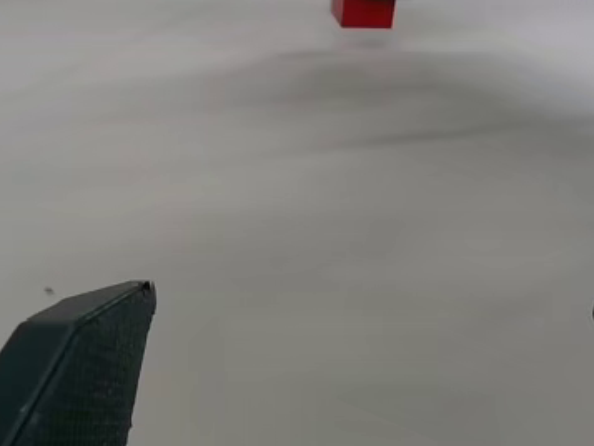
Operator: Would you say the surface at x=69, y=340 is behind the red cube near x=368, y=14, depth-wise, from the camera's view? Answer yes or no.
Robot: No
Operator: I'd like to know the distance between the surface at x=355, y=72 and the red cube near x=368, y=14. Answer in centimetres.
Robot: 6.0 centimetres
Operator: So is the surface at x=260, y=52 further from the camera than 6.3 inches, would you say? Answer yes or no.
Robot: Yes
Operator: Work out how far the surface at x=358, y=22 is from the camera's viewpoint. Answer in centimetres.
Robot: 40.8 centimetres
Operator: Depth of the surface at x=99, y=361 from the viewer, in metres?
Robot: 0.078 metres
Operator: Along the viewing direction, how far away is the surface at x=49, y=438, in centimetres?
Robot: 6.5 centimetres
